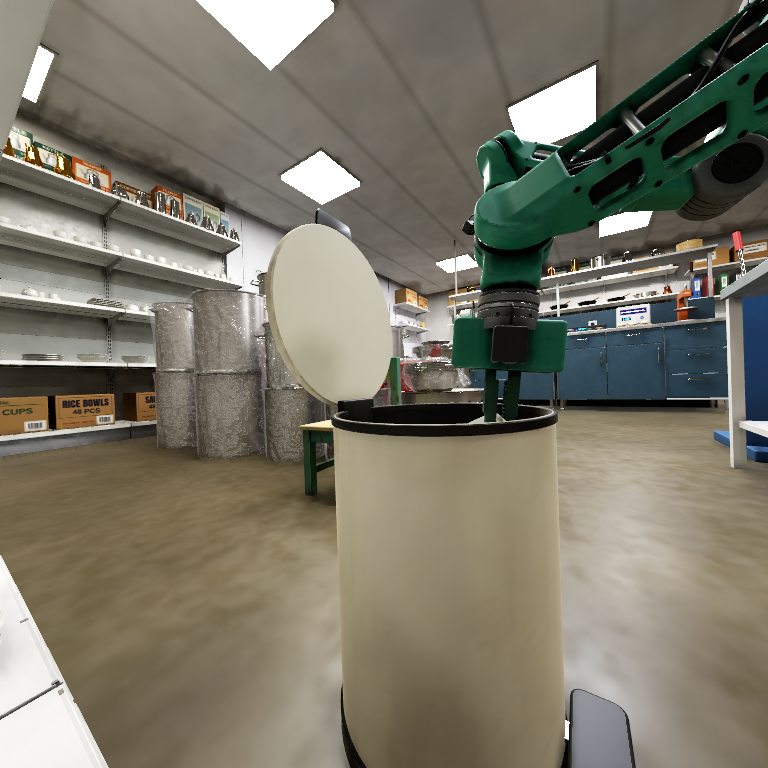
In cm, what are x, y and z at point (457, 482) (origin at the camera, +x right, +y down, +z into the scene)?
(5.8, 7.8, 24.8)

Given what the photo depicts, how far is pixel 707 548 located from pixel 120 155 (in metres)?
4.442

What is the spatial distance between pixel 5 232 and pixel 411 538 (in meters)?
3.330

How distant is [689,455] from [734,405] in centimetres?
32.7

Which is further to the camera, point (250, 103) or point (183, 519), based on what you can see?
point (250, 103)

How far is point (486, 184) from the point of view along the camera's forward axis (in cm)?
67.0

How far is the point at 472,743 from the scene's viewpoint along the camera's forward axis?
0.818 feet

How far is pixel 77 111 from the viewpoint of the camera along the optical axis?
2361 mm

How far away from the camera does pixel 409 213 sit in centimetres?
396.1

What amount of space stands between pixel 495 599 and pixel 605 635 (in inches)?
14.59

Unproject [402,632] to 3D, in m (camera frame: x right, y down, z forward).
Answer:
(0.015, 0.207, 0.261)

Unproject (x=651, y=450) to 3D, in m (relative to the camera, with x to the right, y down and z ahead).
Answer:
(1.315, 0.327, 1.543)

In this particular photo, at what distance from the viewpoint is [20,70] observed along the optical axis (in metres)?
0.193

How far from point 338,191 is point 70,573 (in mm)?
3672

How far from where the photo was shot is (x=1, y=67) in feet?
0.625

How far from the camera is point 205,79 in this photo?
7.058 feet

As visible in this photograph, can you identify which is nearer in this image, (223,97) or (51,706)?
(51,706)

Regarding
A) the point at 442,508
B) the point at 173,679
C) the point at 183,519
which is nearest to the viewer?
the point at 442,508

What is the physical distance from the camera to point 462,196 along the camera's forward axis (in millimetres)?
3634

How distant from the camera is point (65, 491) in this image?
1225 millimetres

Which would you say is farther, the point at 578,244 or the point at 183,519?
the point at 578,244

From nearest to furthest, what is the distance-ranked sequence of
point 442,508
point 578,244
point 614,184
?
1. point 442,508
2. point 614,184
3. point 578,244

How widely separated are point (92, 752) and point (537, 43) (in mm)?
3228
